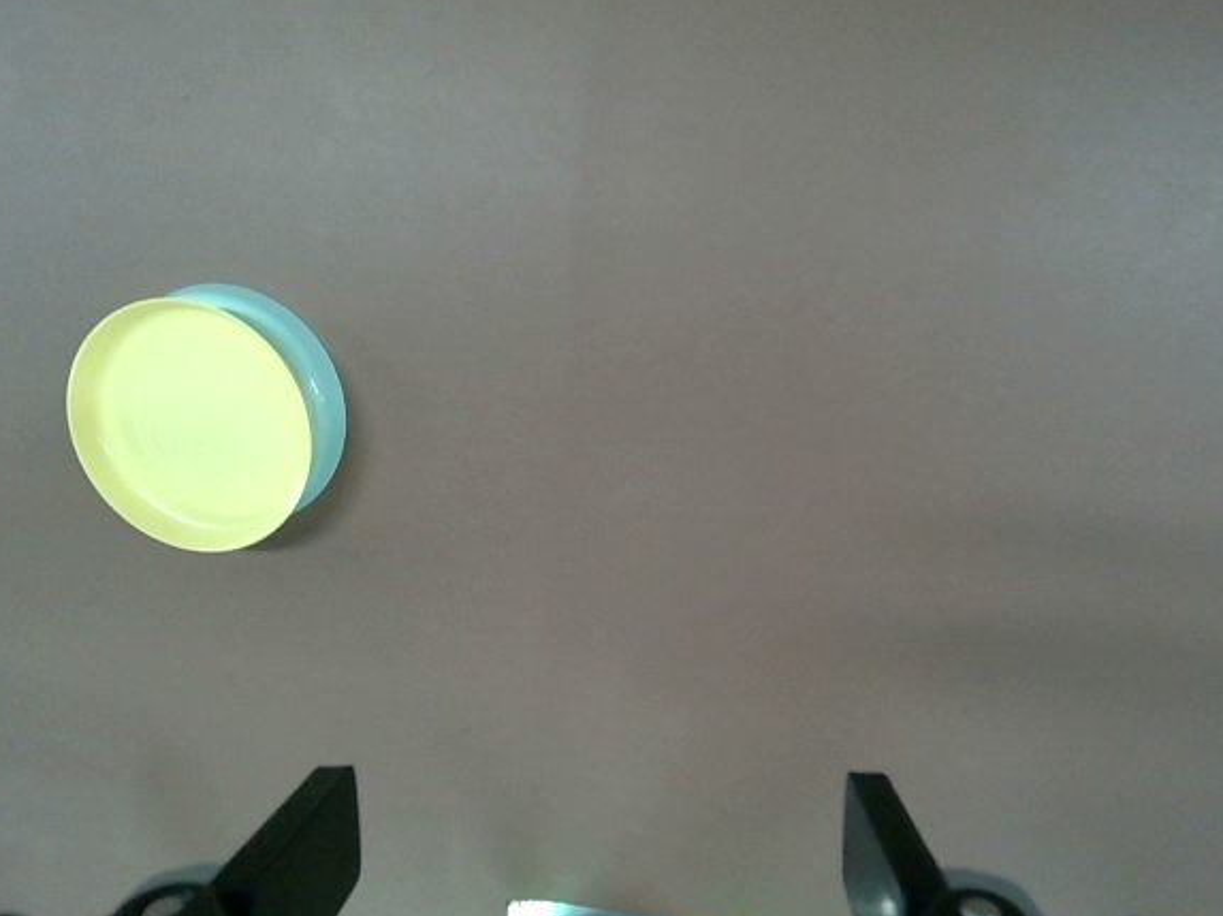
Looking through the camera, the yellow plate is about 60.8 cm away.
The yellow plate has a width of 18.4 cm.
